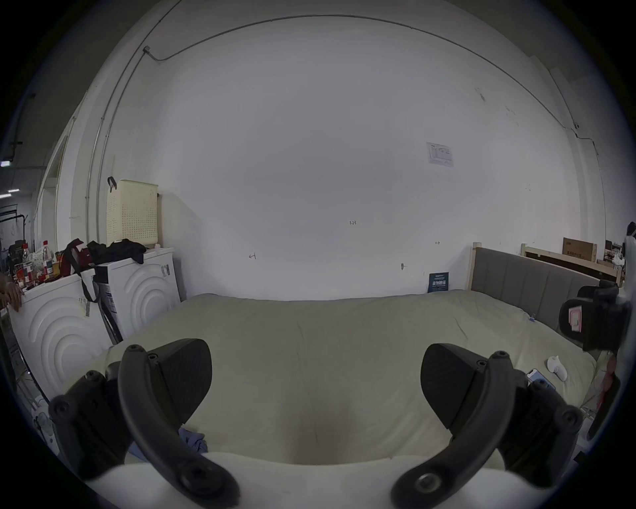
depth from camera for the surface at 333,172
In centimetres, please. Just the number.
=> 107.0
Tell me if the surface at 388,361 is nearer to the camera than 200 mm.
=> No.
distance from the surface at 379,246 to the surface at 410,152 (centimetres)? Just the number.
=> 67.0
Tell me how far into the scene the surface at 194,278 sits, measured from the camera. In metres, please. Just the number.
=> 1.198
